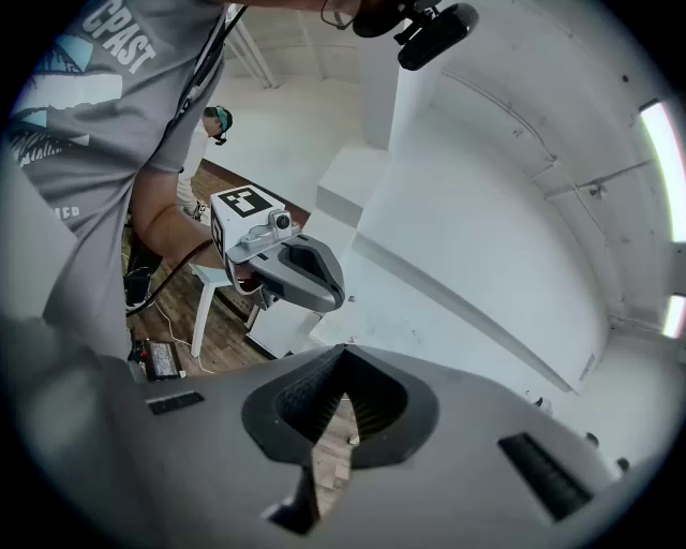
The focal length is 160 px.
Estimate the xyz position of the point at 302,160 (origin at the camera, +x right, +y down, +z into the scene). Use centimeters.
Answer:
(-38.3, -103.9, 131.4)

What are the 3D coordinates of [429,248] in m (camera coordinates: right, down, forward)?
(0.664, -0.186, 1.177)

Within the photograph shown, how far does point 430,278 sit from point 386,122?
1242mm

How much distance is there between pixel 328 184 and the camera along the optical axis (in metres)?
1.083

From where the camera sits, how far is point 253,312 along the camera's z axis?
1526mm

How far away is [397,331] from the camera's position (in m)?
1.405

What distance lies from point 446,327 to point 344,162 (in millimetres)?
1671

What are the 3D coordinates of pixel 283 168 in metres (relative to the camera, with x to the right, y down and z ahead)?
(-0.575, -0.980, 1.341)

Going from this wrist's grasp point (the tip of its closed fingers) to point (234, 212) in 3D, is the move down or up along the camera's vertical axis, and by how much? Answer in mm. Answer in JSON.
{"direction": "up", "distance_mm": 125}

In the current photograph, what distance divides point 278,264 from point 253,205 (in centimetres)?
9.5

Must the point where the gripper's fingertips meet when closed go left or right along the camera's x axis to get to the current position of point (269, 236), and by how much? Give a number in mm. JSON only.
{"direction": "left", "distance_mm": 85}

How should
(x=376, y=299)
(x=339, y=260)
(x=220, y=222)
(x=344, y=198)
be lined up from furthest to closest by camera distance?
(x=376, y=299), (x=339, y=260), (x=344, y=198), (x=220, y=222)

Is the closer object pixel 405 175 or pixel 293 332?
pixel 405 175

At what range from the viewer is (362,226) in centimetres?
123.5

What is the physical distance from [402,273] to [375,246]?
0.340 metres

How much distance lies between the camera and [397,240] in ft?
3.963

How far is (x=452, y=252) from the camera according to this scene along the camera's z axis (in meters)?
1.153

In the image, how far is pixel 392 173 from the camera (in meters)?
1.183

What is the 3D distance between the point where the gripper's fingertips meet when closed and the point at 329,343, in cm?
87.5

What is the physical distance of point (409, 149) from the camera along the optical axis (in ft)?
3.777

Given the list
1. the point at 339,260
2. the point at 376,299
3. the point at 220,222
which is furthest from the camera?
the point at 376,299

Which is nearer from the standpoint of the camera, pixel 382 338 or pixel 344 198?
pixel 344 198

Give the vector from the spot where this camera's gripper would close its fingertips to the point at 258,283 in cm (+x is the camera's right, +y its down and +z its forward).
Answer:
(-9.6, -3.9, 7.6)

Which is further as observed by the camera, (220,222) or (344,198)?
(344,198)

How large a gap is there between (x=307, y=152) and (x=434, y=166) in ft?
3.772

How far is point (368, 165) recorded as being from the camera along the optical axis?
3.427 ft

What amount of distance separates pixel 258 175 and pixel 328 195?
0.881 meters
